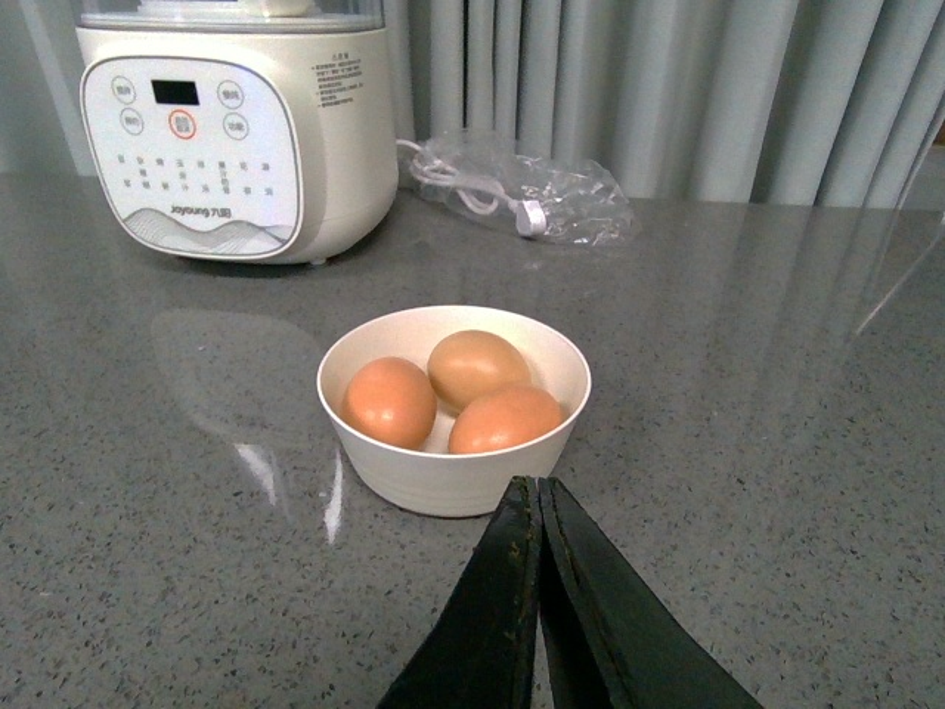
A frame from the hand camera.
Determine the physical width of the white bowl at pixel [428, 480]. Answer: 10.7 cm
